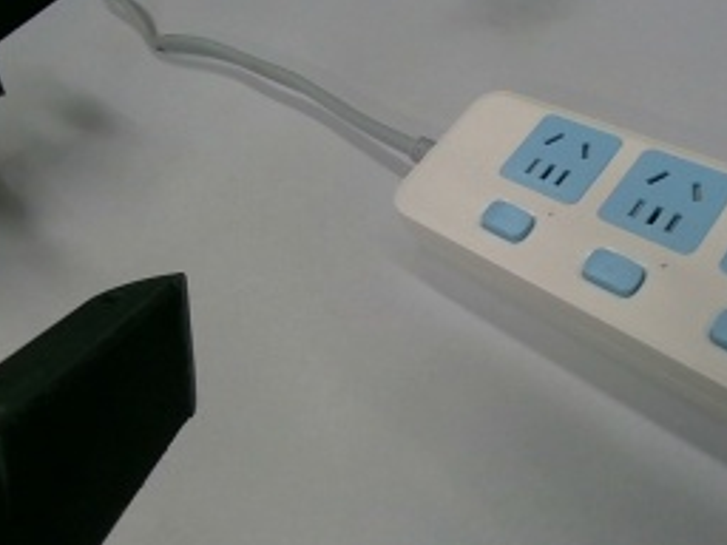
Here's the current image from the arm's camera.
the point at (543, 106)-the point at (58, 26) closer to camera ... the point at (543, 106)
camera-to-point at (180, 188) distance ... 343 mm
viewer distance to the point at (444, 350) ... 228 mm
